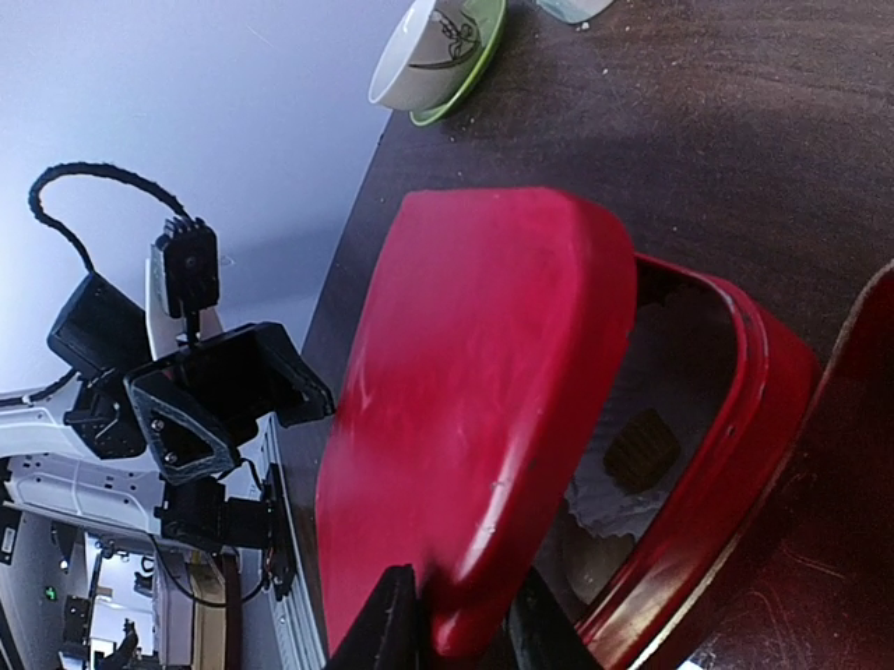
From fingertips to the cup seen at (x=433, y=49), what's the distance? 339 millimetres.
